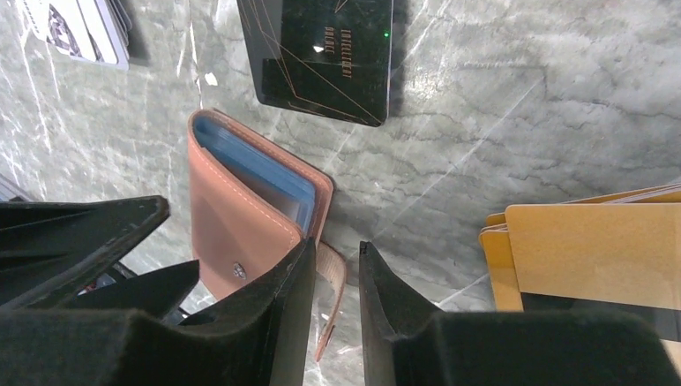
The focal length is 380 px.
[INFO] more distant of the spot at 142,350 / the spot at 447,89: the spot at 447,89
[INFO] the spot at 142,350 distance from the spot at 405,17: 10.6 centimetres
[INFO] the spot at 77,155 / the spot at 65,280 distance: 20.8 centimetres
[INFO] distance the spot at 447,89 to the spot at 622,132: 4.7 centimetres
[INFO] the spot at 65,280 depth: 13.3 centimetres
